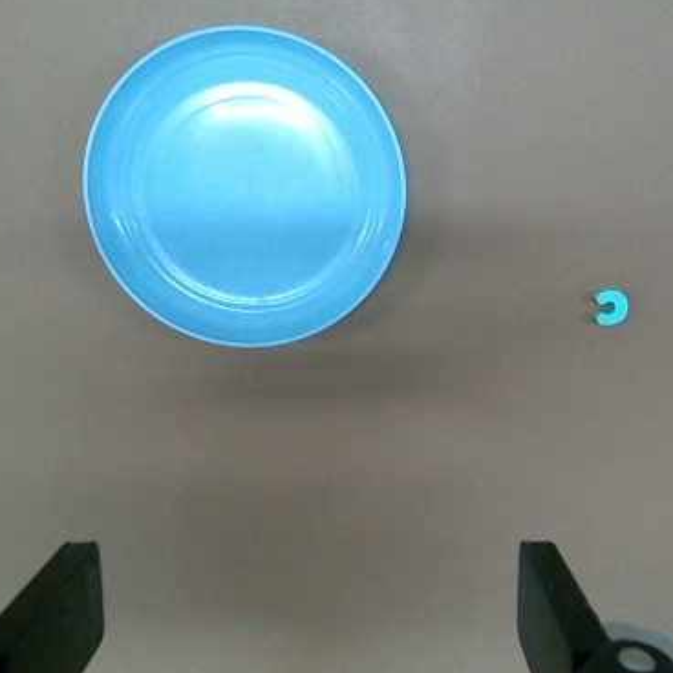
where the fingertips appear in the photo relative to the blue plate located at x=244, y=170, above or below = below
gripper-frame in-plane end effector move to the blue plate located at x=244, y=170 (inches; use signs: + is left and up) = (2, 4)
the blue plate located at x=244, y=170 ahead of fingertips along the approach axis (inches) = 12
